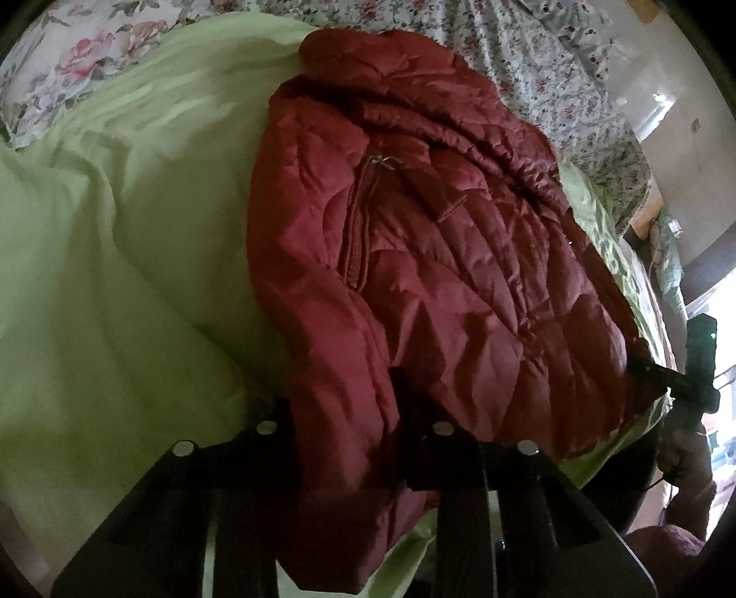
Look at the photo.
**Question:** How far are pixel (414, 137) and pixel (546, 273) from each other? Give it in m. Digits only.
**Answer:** 0.191

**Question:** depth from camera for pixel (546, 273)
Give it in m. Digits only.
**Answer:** 0.245

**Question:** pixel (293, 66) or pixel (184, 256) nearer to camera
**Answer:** pixel (184, 256)

